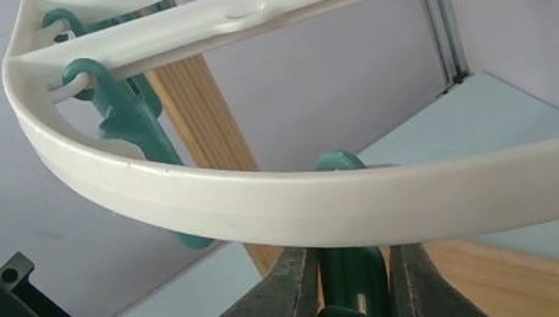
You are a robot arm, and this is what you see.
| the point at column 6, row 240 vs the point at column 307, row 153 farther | the point at column 307, row 153 |
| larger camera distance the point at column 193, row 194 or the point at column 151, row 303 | the point at column 151, row 303 |
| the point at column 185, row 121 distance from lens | 507mm |
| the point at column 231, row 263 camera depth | 820mm |
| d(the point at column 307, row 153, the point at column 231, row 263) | 206mm |
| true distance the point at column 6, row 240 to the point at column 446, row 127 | 577mm |
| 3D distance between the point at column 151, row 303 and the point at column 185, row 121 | 395mm |
